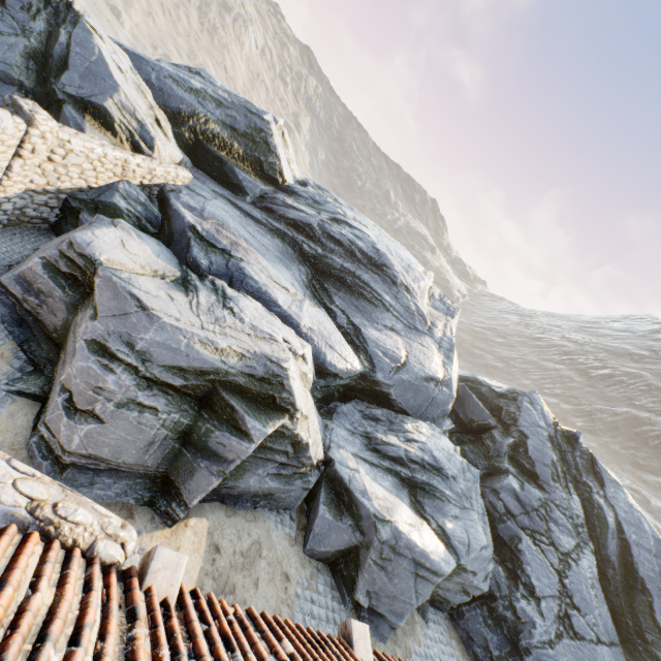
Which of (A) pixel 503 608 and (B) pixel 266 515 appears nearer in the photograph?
(B) pixel 266 515

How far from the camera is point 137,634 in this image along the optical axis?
2432 mm

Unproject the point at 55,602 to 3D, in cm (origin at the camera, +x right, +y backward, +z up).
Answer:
(-196, -235, -193)

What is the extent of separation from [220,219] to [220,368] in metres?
7.78

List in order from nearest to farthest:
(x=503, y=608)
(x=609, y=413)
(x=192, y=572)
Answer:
1. (x=192, y=572)
2. (x=503, y=608)
3. (x=609, y=413)

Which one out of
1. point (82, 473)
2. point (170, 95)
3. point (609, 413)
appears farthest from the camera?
point (609, 413)

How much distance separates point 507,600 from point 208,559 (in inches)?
412

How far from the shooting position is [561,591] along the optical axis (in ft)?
38.2

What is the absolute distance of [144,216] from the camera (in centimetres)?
1118

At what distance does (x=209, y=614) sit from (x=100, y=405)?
3859 millimetres

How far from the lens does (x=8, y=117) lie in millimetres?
6688

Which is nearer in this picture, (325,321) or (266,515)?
(266,515)

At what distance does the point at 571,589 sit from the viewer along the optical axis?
11766 mm

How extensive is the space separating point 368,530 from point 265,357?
18.0 ft

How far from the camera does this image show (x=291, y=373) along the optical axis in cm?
754

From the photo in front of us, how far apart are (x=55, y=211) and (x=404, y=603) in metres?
14.5

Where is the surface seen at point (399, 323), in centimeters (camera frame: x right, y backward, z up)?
(318, -1529, 31)

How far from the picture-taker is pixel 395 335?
47.8 feet

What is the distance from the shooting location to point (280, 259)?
1355 centimetres

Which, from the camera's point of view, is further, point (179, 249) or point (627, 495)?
point (627, 495)

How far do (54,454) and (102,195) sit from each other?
7795 mm

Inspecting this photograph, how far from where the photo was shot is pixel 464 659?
34.7 ft

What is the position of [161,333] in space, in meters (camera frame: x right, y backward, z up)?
(-3.08, -6.03, -0.05)
